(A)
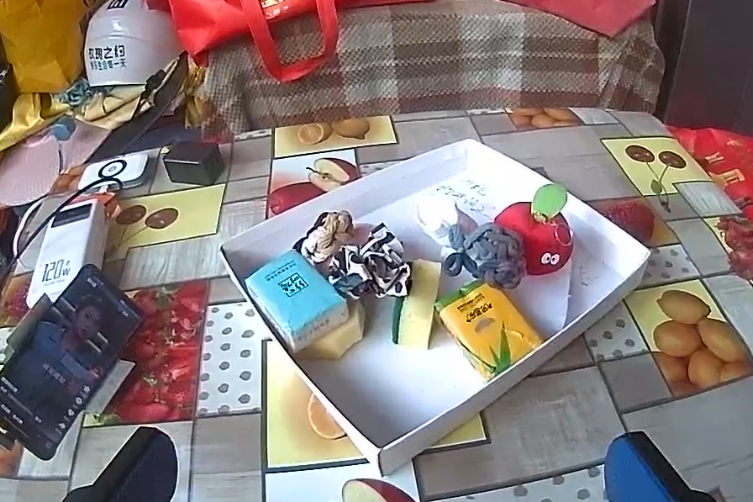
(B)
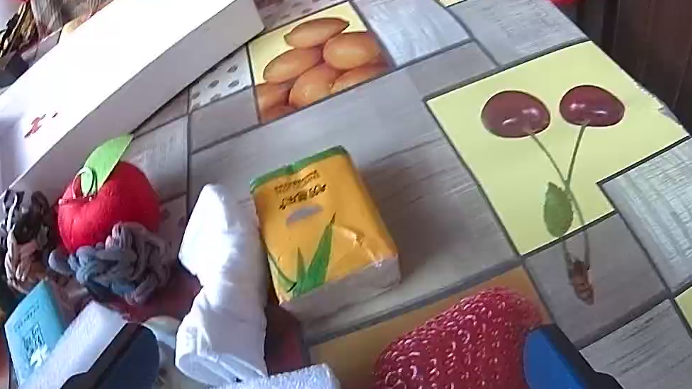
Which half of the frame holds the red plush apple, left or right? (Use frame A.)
right

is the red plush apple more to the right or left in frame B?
left

